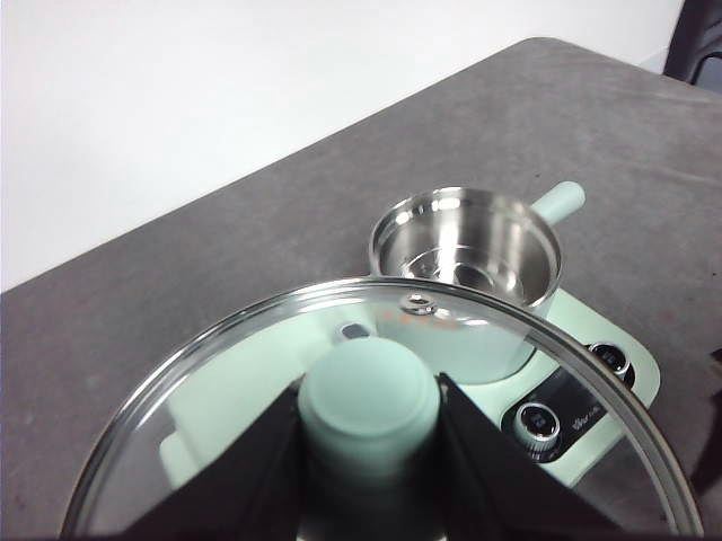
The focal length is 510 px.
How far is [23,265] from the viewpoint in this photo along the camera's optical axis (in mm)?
618

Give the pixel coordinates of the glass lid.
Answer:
(227,373)

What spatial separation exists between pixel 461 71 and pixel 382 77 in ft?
0.61

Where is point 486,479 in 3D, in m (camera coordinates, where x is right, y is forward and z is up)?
(0.017, 0.077, -0.031)

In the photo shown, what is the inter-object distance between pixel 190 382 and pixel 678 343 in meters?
0.51

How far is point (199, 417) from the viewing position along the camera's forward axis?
6.36 inches

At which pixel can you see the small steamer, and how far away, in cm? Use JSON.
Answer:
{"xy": [465, 251], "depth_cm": 47.3}

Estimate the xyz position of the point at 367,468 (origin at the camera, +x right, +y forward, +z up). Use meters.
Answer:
(-0.001, 0.101, -0.039)

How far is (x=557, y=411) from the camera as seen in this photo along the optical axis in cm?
40.2

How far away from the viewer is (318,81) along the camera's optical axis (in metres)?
0.75

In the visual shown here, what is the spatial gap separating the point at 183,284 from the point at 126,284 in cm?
6.8

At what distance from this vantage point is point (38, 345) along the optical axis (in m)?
0.56

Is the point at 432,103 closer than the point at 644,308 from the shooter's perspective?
No

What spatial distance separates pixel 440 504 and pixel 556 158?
2.339 feet

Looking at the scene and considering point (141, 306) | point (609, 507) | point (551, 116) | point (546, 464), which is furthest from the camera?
point (551, 116)

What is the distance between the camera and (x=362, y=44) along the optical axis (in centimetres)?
76.4

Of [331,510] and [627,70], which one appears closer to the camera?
[331,510]

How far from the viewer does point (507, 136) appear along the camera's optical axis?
0.78 meters

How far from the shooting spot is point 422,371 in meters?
0.11
